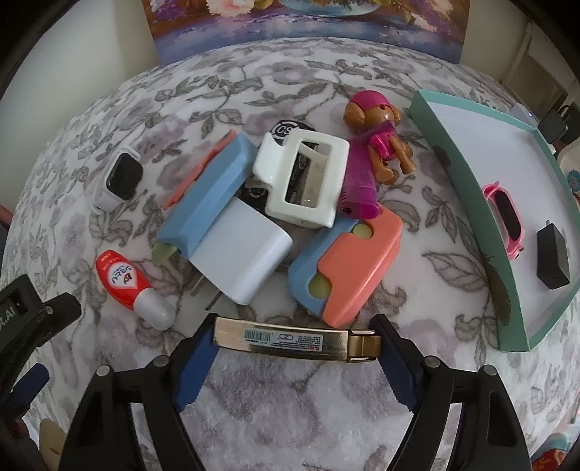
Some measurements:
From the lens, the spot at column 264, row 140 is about 3.7 in away.
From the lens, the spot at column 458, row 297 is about 4.6 in away.
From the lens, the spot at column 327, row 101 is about 6.7 in away.
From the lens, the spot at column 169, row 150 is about 6.4 in away.
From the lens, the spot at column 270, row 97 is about 6.9 in away.
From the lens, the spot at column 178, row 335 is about 4.6 in away.
